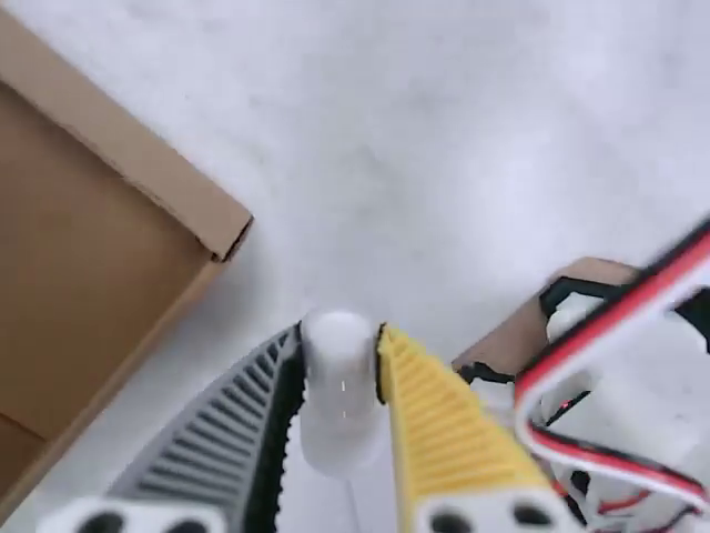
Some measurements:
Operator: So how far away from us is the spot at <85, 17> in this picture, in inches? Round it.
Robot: The spot at <85, 17> sits about 7 inches away.
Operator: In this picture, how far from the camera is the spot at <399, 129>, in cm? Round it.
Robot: I'd estimate 19 centimeters.
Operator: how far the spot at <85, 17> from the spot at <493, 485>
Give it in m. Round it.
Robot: They're about 0.19 meters apart.
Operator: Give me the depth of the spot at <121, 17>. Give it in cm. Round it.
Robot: That's 17 centimeters.
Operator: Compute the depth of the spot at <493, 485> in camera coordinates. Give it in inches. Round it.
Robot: It's about 3 inches away.
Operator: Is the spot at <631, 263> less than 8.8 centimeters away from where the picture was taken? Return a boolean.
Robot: False
